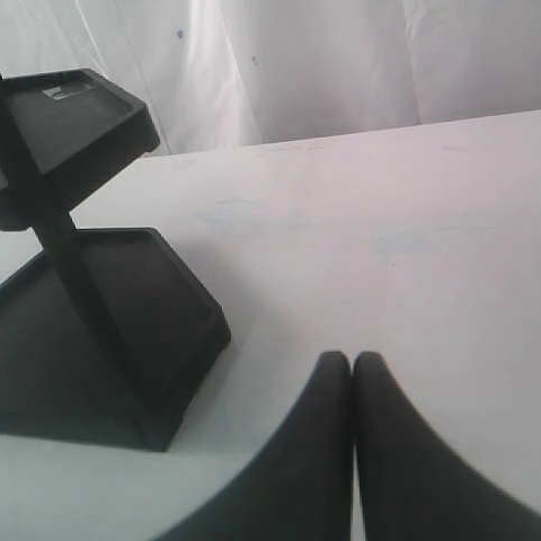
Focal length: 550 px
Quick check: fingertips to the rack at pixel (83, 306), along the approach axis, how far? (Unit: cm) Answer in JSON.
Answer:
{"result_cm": 12.8}
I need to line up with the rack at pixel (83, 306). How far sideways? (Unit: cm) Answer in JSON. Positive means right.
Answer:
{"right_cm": -11.6}
